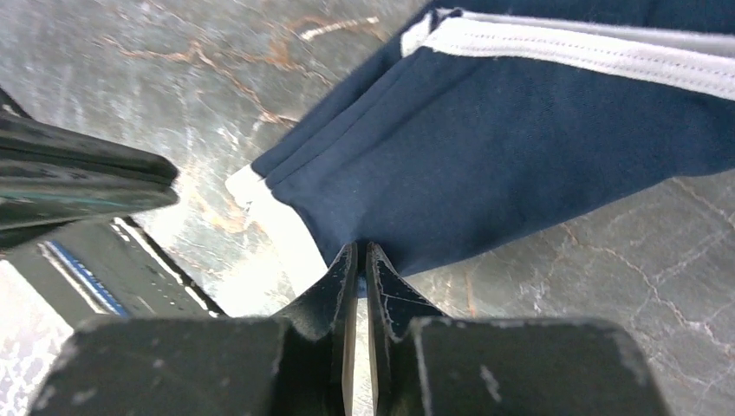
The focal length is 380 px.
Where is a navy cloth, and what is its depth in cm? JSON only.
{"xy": [455, 151], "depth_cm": 13.7}
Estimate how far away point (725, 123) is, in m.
0.11
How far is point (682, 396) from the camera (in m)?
0.14
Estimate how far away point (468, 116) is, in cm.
13.2
